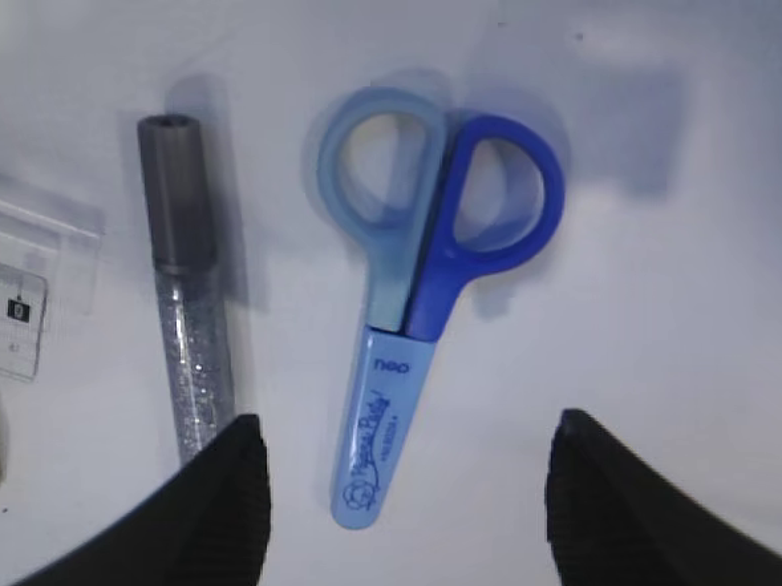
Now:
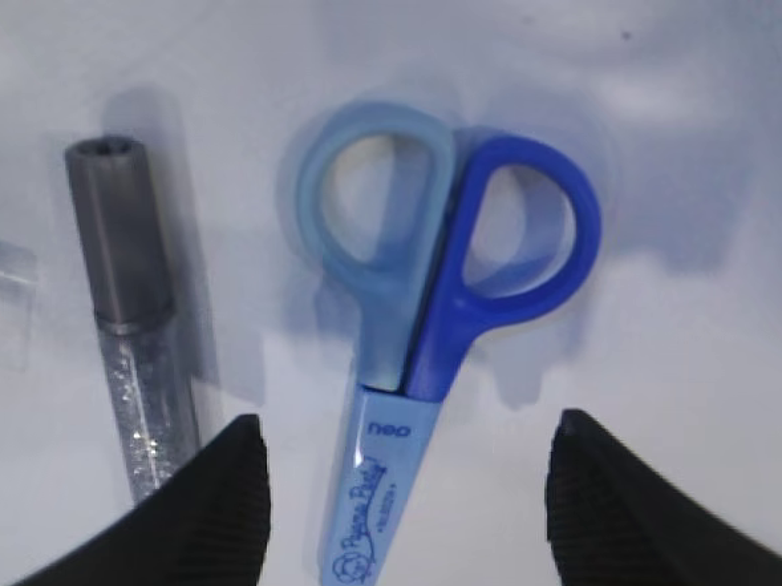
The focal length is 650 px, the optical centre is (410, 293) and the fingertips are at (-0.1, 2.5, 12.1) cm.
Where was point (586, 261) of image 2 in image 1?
[553, 220]
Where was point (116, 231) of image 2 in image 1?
[174, 187]
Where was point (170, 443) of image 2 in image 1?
[208, 373]
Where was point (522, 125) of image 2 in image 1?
[500, 107]
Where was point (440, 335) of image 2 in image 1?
[435, 283]
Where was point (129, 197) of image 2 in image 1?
[185, 161]
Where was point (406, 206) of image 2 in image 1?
[407, 174]
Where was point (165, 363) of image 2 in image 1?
[208, 302]
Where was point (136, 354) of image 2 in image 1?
[184, 293]
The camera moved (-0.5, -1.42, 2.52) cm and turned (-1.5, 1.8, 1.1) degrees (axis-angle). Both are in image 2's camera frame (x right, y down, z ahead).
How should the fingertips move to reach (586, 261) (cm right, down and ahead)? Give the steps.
Match in image 1: (553, 220)
Lens distortion: small
Without the rotation = (553, 220) rotated by (1.5, -1.8, -1.1) degrees = (531, 201)
Shift in y = 201 - 261 = -60 px
Pixels from centre = 201 - 293 = -92 px
Depth = (focal length * move down - pixels from centre * move ahead) / shift = (650 * (-1.42) - (-92) * 2.52) / (-60) = (-923 - (-231.84)) / (-60) = -691.16 / (-60) = 11.5 cm
Right of the camera = (x - centre x) * depth / focal length = (586 - 410) * 11.5 / 650 = 3.1 cm
Down from the camera = (y - centre y) * depth / focal length = (261 - 293) * 11.5 / 650 = -0.6 cm
Offset = (right, down, depth) - fingertips = (3.1, -0.6, 11.5) - (-0.1, 2.5, 12.1) = (3.2, -3.1, -0.6) cm
Between the fingers? no
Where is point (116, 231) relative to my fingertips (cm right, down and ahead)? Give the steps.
Match in image 1: (174, 187)
Lens distortion: small
Without the rotation = (174, 187) rotated by (1.5, -1.8, -1.1) degrees = (147, 173)
Shift in y = 173 - 231 = -58 px
Pixels from centre = 173 - 293 = -120 px
Depth = (focal length * move down - pixels from centre * move ahead) / shift = (650 * (-1.42) - (-120) * 2.52) / (-58) = (-923 - (-302.4)) / (-58) = -620.6 / (-58) = 10.7 cm
Right of the camera = (x - centre x) * depth / focal length = (116 - 410) * 10.7 / 650 = -4.8 cm
Down from the camera = (y - centre y) * depth / focal length = (231 - 293) * 10.7 / 650 = -1.0 cm
Offset = (right, down, depth) - fingertips = (-4.8, -1.0, 10.7) - (-0.1, 2.5, 12.1) = (-4.7, -3.5, -1.4) cm
Between the fingers? no
